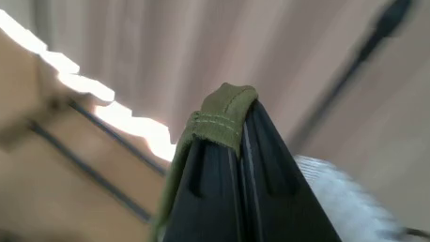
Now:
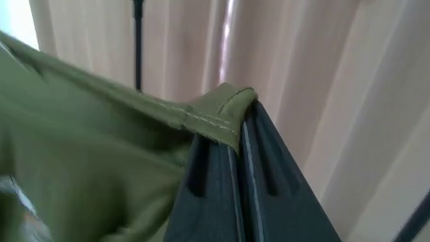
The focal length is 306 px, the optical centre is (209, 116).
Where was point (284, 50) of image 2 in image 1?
out of view
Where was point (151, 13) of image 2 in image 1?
out of view
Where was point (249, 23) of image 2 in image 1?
out of view
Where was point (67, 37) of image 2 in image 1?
out of view
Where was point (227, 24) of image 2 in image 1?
out of view
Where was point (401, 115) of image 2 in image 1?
[320, 10]
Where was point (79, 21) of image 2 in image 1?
out of view
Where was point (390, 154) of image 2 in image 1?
[304, 51]
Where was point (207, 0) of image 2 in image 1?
out of view
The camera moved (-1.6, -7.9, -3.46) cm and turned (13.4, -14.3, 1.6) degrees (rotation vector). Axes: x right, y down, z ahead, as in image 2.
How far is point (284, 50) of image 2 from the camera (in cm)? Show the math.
Match in image 1: out of view, so can't triangulate
Depth by eye ≈ 70.5 cm
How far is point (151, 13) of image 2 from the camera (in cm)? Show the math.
Match in image 1: out of view, so can't triangulate
Depth by eye ≈ 89.7 cm
